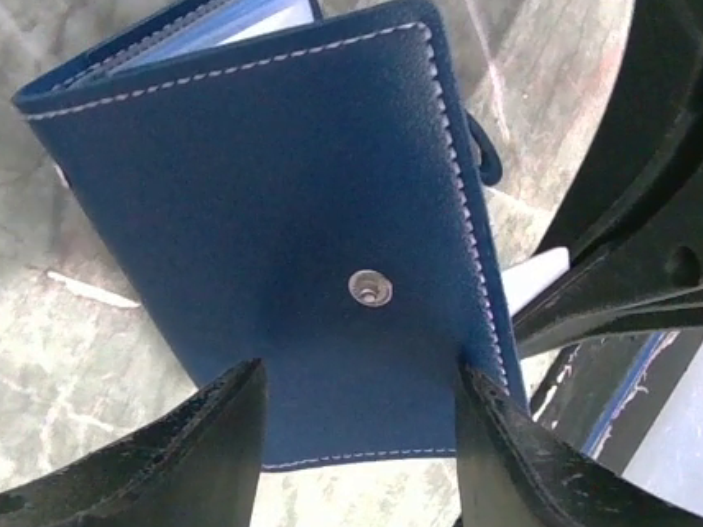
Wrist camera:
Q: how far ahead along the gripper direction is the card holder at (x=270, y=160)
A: Something like 16mm.
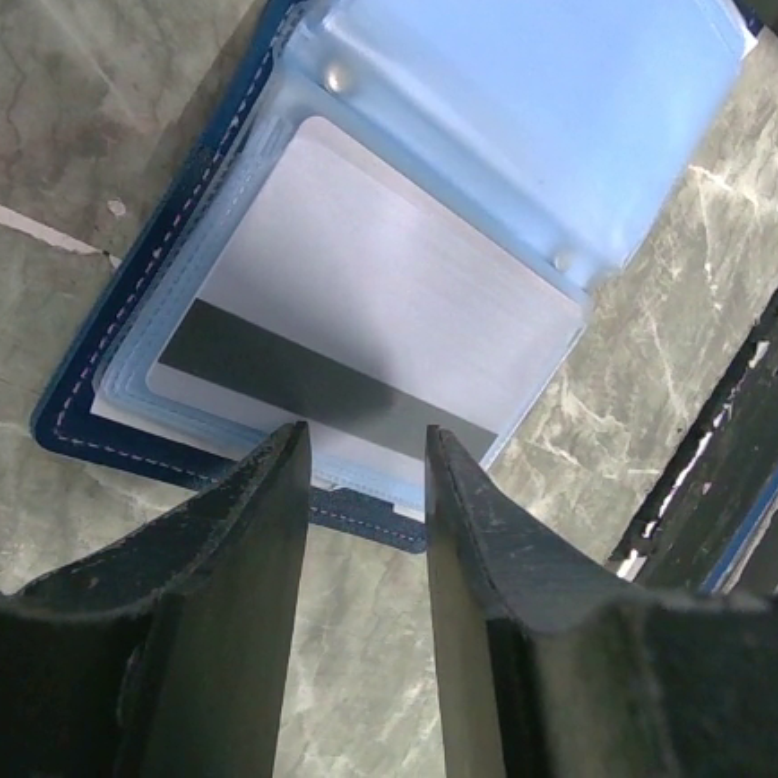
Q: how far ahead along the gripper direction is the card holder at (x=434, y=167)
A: Something like 37mm.
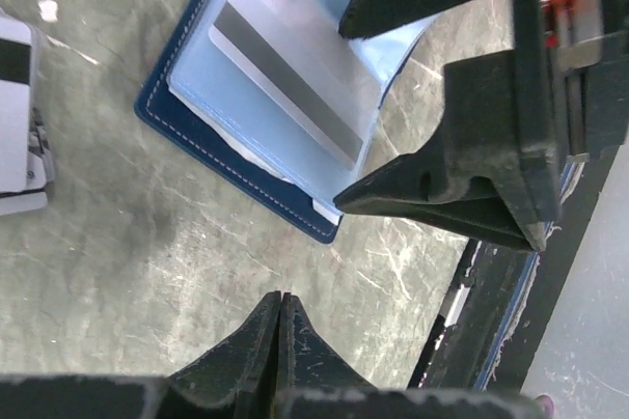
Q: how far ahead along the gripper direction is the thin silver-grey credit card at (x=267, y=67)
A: Something like 89mm.
